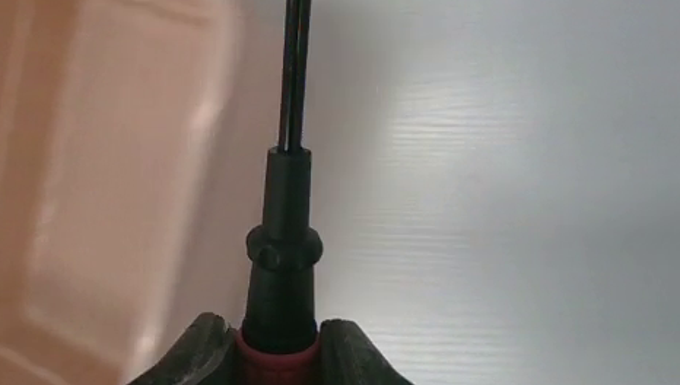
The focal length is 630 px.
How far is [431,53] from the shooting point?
1.163ft

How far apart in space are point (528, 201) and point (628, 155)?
5.2cm

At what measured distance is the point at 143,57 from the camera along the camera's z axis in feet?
1.31

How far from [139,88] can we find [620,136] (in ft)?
0.93

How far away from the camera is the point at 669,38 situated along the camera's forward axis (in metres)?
0.32

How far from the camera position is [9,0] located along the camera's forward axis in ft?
1.18

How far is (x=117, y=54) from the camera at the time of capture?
1.332 feet

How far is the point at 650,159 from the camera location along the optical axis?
1.076 feet

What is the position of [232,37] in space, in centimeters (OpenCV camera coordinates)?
(-3.9, -5.6, 23.0)

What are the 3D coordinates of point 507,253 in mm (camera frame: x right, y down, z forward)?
(91, 34, 352)

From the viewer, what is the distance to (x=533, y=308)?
0.35 m

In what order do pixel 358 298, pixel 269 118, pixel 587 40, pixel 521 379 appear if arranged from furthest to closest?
pixel 358 298
pixel 521 379
pixel 587 40
pixel 269 118

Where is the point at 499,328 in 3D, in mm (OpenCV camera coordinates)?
(89, 77, 356)

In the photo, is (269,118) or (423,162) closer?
(269,118)

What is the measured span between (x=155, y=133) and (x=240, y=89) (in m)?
0.18

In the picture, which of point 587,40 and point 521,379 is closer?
point 587,40

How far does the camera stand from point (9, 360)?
1.257 ft

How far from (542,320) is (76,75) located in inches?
12.95

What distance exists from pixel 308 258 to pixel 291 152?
21mm

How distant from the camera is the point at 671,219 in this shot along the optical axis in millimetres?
327

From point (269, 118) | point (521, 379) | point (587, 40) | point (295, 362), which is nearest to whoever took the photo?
point (295, 362)

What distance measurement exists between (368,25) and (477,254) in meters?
0.14

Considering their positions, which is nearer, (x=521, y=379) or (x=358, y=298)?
(x=521, y=379)
